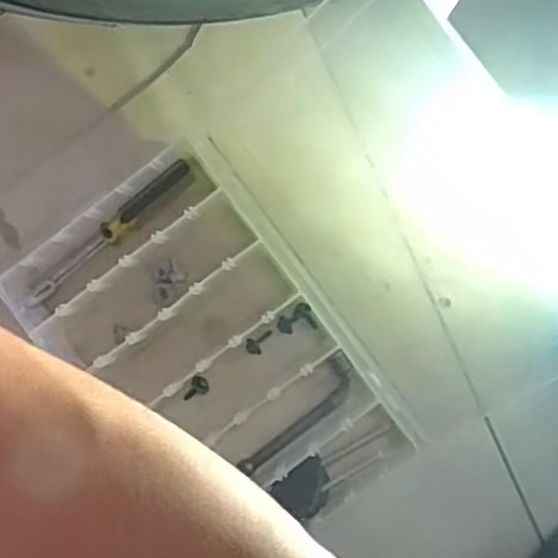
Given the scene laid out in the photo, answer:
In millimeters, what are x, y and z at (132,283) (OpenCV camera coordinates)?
(-111, 3, 566)

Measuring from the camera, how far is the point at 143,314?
22.15 inches

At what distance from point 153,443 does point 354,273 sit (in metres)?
0.305

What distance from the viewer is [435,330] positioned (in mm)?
528

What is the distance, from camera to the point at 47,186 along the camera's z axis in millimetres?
568

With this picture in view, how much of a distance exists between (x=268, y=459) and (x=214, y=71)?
11.07 inches

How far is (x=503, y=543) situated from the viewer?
0.523 meters

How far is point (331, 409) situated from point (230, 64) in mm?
257

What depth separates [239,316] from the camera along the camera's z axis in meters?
0.562

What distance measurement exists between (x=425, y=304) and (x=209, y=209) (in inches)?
6.71

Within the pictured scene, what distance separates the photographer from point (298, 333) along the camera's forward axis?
1.790 feet

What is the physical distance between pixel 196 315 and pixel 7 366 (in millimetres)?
326

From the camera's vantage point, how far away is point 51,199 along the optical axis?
0.566 meters

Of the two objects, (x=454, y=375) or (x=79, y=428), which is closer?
(x=79, y=428)

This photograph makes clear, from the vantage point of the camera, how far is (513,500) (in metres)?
0.526

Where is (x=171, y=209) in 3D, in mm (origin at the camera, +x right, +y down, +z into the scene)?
(-80, -51, 556)

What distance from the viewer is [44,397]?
22.6 cm

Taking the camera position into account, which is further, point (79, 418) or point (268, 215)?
point (268, 215)

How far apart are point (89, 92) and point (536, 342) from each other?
0.375 m

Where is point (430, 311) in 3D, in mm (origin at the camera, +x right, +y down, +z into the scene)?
(107, 23, 530)
